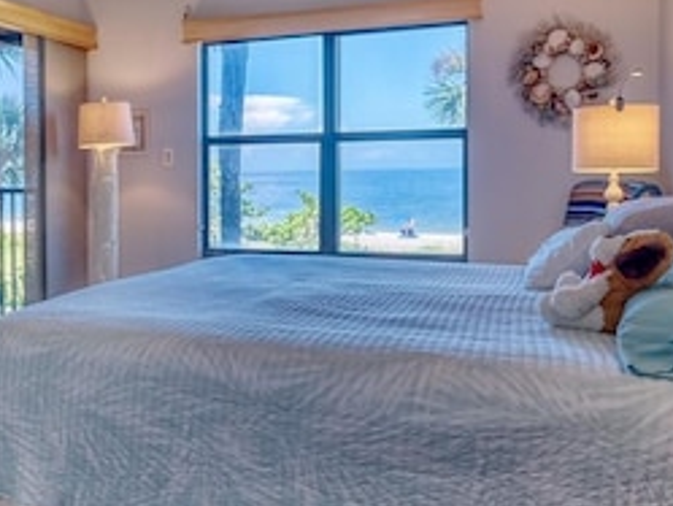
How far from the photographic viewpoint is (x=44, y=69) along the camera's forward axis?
15.3ft

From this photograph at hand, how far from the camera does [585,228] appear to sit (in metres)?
2.57

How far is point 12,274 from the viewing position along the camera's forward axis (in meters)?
4.62

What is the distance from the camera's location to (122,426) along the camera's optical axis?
1643mm

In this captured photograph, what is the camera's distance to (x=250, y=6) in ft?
15.7

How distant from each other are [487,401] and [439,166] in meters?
3.38

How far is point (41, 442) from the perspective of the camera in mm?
1699

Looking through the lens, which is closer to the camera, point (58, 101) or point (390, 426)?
point (390, 426)

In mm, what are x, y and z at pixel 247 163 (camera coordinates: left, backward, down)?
(620, -5016, -595)

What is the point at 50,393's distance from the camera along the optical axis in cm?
170

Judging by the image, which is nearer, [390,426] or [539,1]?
[390,426]

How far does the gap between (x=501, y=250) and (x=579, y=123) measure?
3.78ft

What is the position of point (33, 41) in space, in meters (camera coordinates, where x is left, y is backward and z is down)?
(1.94, -4.56, -1.35)

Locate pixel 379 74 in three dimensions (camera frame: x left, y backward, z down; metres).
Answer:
(-0.23, -4.80, -1.11)

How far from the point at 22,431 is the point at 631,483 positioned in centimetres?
126

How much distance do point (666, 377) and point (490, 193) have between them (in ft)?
10.4

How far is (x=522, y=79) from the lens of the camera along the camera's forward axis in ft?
14.6

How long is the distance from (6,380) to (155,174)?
3450 millimetres

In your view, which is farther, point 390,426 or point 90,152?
point 90,152

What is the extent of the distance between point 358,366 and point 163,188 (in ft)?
12.2

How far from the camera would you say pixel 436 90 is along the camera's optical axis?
4717 millimetres
